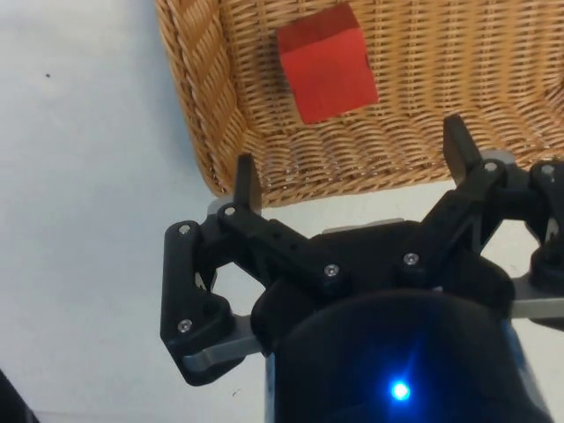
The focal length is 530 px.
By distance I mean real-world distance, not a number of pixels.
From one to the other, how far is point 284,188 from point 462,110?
0.15 m

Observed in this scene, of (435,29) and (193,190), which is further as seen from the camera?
(193,190)

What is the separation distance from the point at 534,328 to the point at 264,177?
391 millimetres

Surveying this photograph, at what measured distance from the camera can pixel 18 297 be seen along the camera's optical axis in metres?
0.51

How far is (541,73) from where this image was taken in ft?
1.29

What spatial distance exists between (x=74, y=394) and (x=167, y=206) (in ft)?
0.96

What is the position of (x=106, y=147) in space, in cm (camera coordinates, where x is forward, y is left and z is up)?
(41.6, 13.7, 5.7)

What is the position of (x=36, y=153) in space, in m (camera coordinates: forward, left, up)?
(0.416, 0.190, 0.052)

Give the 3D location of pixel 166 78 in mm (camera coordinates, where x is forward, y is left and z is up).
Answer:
(384, 83, 102)

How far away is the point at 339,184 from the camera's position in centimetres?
37.4

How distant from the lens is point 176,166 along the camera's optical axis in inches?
16.98

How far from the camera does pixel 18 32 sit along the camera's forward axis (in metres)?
0.36

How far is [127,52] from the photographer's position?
1.216 feet

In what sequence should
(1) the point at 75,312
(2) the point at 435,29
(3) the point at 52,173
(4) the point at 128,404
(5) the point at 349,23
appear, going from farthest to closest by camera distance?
(4) the point at 128,404 > (1) the point at 75,312 > (3) the point at 52,173 > (2) the point at 435,29 > (5) the point at 349,23

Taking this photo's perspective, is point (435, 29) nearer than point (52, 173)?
Yes

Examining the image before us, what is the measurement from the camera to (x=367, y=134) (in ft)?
1.31

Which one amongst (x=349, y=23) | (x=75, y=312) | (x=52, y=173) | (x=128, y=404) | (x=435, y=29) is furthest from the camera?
(x=128, y=404)

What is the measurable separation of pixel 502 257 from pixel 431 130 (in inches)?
7.80

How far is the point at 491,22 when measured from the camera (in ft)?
1.20

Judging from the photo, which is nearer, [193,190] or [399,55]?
[399,55]

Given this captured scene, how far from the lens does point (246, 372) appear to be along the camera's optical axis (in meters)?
0.61

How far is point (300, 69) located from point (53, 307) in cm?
35.4

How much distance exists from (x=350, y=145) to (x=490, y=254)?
219mm
